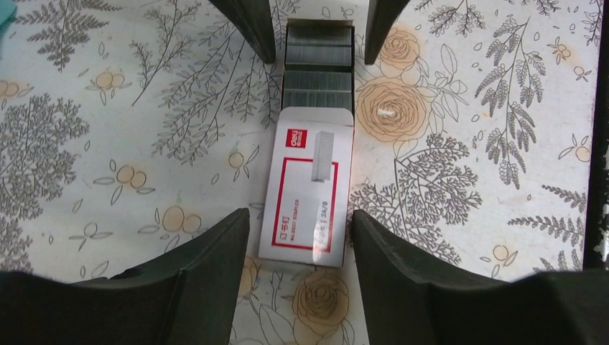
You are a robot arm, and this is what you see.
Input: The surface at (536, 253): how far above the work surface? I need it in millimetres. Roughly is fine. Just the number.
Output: 0
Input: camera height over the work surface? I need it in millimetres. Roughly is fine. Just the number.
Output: 153
